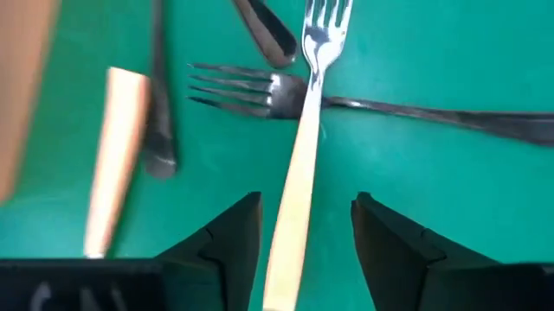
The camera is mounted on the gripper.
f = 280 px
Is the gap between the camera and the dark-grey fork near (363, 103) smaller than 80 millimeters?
no
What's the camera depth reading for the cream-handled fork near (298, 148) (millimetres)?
152 millimeters
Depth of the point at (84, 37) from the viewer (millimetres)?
168 millimeters
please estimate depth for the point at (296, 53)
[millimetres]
157 millimeters
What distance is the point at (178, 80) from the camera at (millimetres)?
165 millimeters
